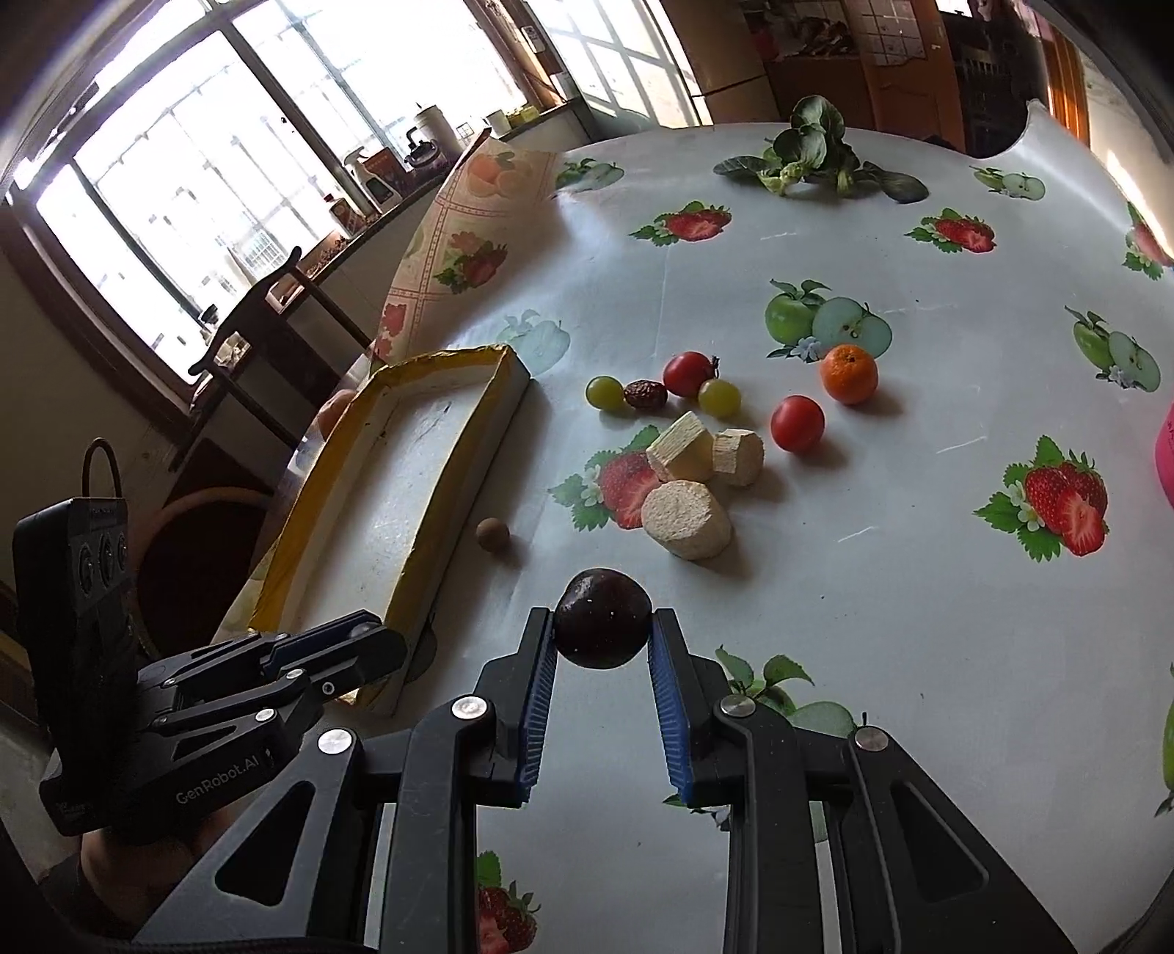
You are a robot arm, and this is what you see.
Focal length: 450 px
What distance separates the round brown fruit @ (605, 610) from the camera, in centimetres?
11.4
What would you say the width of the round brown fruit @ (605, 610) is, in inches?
1.0
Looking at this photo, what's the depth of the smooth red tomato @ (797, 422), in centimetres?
21.9
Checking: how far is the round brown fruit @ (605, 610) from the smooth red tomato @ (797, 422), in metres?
0.163
